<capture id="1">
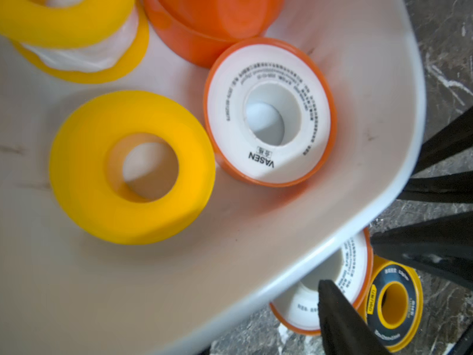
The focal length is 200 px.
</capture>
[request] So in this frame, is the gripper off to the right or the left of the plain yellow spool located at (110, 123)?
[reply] Right.
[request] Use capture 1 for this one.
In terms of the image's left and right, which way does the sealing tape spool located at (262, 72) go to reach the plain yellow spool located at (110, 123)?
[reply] Left.
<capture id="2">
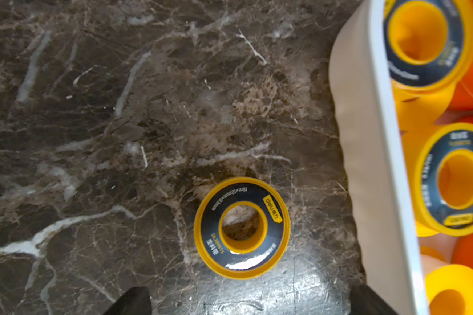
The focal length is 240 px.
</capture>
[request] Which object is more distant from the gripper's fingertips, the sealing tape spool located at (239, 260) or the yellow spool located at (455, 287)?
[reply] The yellow spool.
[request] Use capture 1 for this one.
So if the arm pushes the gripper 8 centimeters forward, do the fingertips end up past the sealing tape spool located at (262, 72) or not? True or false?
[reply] True.
